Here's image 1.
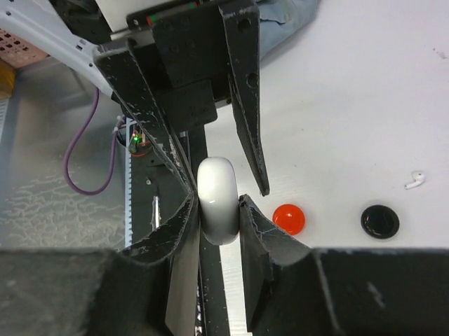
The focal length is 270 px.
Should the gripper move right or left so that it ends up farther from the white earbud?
Left
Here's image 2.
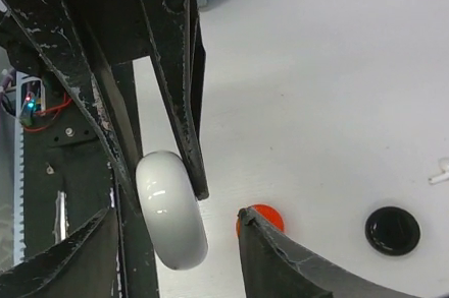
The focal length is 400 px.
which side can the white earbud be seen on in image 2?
Right
